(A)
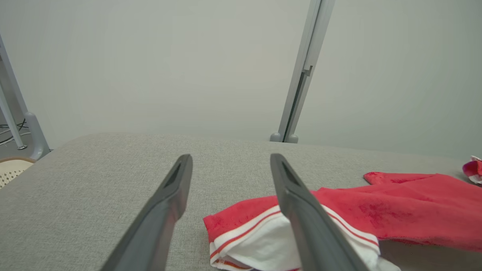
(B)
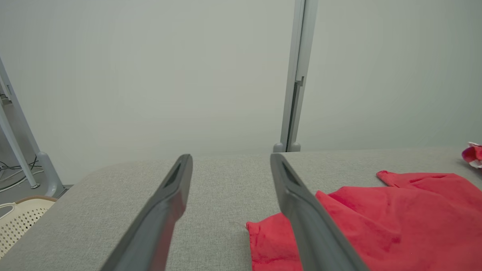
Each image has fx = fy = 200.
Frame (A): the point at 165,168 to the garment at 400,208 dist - 12.6 inches
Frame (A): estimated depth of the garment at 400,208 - 8.3 inches
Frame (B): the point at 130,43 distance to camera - 24.7 inches
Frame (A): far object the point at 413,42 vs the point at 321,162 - The point at 413,42
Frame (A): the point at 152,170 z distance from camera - 12.1 inches
